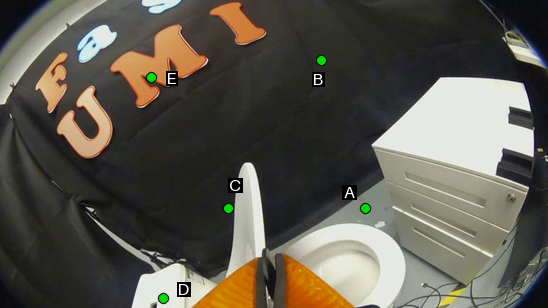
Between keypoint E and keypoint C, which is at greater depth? Comparing keypoint E with keypoint C, the object at greater depth is keypoint C.
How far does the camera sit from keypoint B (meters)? Along the camera's viewing axis, keypoint B is 1.098 m out.
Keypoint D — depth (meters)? From where the picture was taken, keypoint D is about 0.378 m away.
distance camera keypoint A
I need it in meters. Keypoint A is at a depth of 1.430 m.
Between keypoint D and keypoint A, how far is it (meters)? Keypoint A and keypoint D are 1.451 m apart.
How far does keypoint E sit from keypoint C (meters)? Keypoint C and keypoint E are 0.957 m apart.
